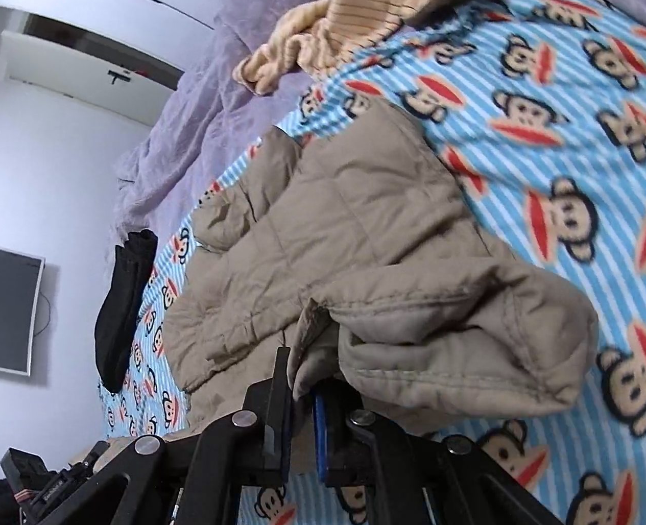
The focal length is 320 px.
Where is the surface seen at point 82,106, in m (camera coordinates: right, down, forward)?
(-2.121, -1.456, 1.945)

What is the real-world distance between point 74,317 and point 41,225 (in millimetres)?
676

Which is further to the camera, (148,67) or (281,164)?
(148,67)

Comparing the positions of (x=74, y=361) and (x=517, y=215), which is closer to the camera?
(x=517, y=215)

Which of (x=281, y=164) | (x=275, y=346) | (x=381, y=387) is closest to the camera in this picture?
(x=381, y=387)

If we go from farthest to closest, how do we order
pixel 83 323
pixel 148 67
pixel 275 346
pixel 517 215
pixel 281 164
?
pixel 148 67, pixel 83 323, pixel 281 164, pixel 275 346, pixel 517 215

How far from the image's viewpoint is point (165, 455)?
0.189 feet

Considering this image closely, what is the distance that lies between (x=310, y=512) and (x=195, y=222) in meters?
0.48

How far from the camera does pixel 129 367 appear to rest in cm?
72.2

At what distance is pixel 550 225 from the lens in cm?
21.2

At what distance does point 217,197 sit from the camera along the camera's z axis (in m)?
0.52

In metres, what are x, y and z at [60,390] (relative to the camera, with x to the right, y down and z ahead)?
(-1.437, 0.694, 1.160)

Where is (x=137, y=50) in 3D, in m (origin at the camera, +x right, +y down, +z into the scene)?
(-1.220, -1.482, 1.496)

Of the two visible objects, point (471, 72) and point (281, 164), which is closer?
point (471, 72)

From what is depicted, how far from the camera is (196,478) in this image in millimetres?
49

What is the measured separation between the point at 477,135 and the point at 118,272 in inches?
39.63

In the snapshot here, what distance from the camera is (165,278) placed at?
0.66m

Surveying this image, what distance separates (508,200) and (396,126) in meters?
0.14

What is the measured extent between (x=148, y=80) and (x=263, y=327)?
241.7 cm

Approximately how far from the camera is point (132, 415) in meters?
0.67

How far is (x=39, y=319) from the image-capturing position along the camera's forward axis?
48.24 inches

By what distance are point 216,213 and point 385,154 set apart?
29.7 centimetres

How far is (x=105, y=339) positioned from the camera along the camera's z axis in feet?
2.51
